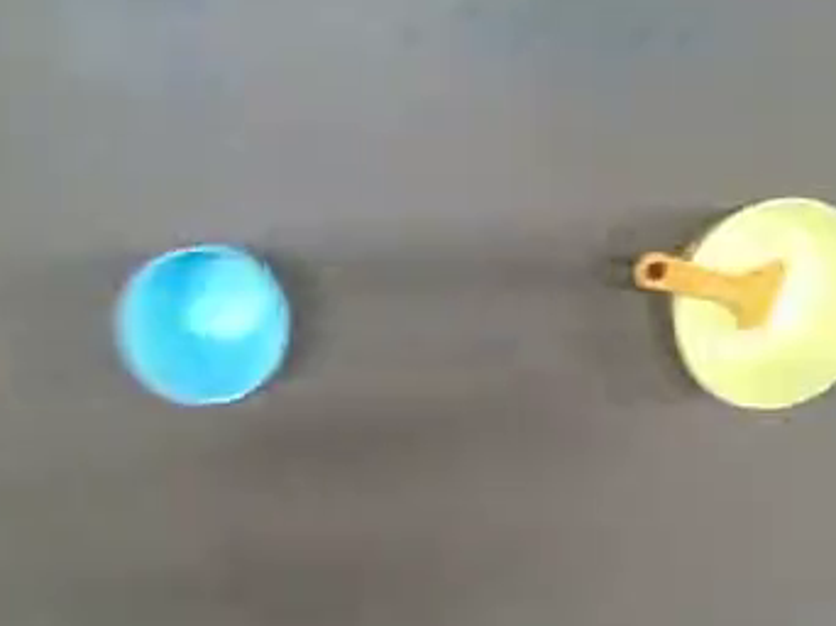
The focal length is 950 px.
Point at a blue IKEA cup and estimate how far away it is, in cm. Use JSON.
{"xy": [201, 321], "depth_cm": 52.1}
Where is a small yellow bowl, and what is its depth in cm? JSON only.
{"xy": [788, 311], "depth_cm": 56.5}
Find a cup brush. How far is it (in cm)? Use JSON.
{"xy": [702, 282], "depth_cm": 50.8}
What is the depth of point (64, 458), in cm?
54.1
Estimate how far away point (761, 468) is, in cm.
59.9
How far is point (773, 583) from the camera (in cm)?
62.6
